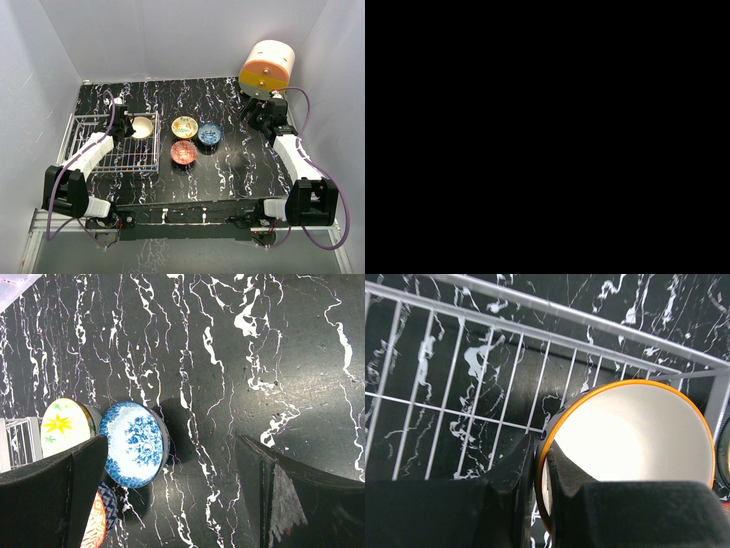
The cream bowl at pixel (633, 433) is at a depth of 0.157 m.
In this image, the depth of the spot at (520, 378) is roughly 0.251 m.
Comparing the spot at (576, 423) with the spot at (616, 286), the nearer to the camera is the spot at (576, 423).
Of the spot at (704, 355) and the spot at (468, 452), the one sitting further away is the spot at (468, 452).
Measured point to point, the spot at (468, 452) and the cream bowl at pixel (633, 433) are 0.175 m apart.
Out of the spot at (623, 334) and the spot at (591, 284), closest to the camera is the spot at (623, 334).
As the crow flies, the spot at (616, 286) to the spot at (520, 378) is 0.157 m.
